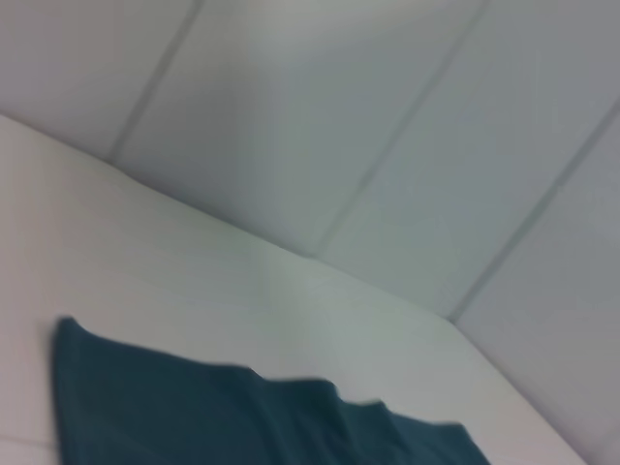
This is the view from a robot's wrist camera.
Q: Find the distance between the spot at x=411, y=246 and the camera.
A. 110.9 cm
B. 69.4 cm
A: A
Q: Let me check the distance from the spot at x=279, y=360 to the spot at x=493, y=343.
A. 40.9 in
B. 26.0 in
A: B
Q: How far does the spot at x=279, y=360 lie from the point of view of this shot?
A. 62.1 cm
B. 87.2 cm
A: A
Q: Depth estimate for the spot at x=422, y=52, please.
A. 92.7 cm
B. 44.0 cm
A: A
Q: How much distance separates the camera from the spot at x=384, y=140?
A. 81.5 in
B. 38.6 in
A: B
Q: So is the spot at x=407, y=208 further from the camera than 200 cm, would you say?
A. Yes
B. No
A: B
